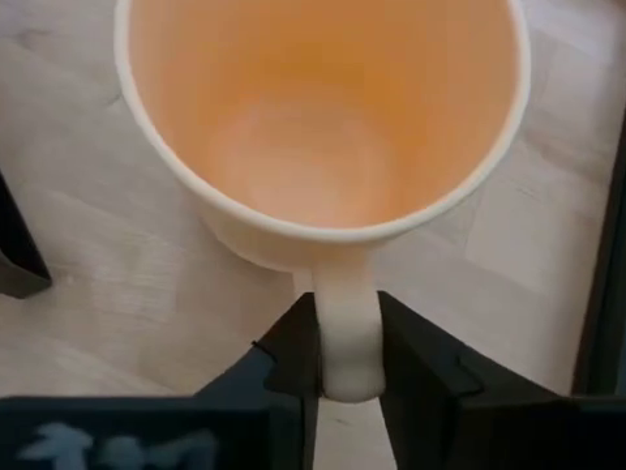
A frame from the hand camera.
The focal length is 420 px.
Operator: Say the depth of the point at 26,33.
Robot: 0.169 metres
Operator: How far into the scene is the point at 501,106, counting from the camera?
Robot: 0.097 metres
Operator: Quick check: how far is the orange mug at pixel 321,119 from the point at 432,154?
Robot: 0.047 metres
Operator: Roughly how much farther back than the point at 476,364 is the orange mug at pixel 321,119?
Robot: 0.087 metres
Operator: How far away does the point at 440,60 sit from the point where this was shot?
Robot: 0.118 metres
